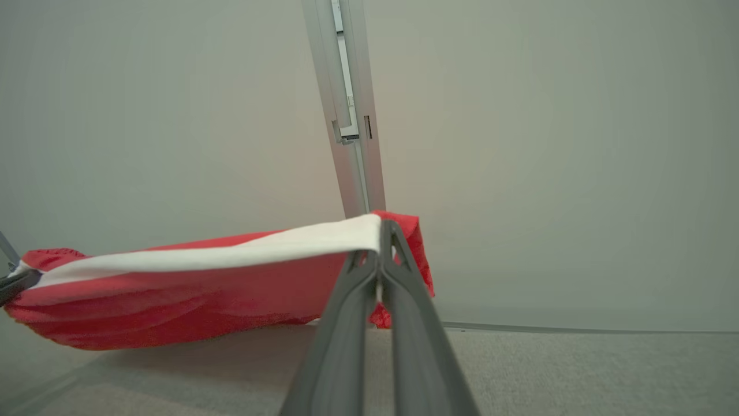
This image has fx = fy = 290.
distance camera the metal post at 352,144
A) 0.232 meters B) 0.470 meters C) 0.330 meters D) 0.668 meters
B

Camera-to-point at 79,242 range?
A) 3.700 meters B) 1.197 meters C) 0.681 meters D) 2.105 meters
C

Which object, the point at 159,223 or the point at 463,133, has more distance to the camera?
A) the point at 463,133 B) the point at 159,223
B

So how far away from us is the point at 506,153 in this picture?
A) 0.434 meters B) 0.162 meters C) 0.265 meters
A

